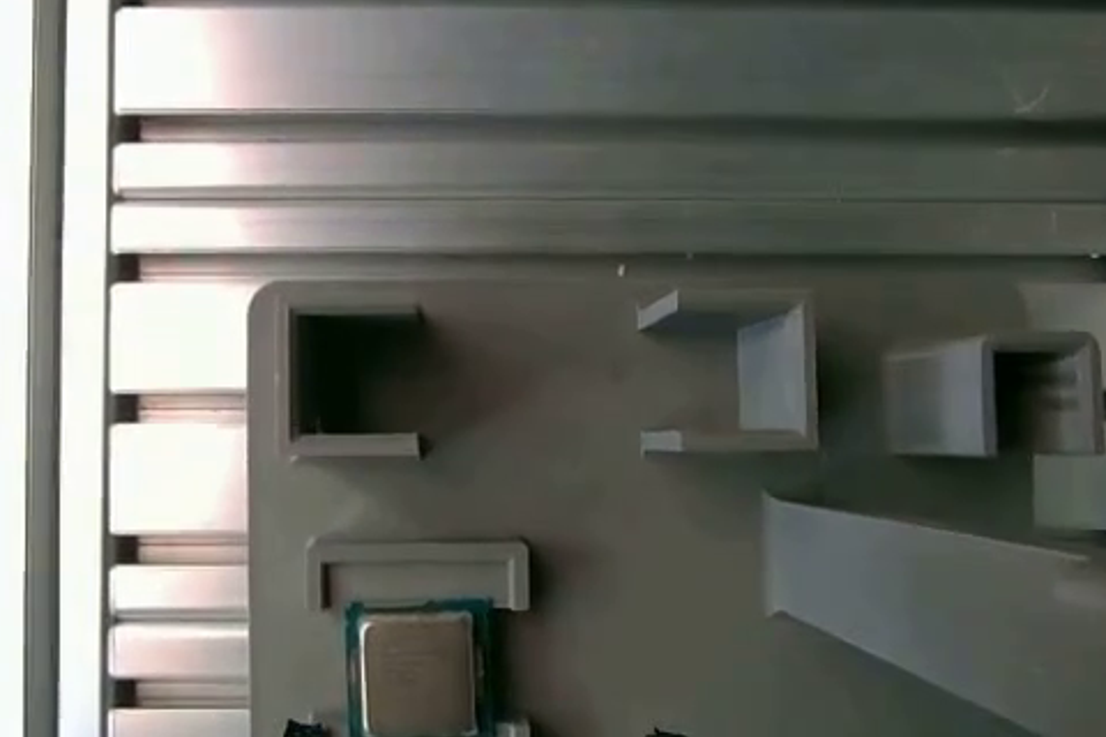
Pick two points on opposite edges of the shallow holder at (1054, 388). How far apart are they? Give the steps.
Real size ≈ 2.8 cm
Edge pixels: (992, 335), (995, 455)
Size in pixels = √((995 - 992)² + (455 - 335)²) = 120 px
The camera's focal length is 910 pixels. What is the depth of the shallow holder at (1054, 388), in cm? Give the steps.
Distance from the camera = focal length · real size / size in pixels = 910 · 2.8 / 120 = 21.2 cm
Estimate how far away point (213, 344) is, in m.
0.258
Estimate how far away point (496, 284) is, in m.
0.253
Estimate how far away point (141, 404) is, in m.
0.261
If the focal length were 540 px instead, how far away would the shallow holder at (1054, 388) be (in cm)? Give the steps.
Distance from the camera = focal length · real size / size in pixels = 540 · 2.8 / 120 = 12.6 cm
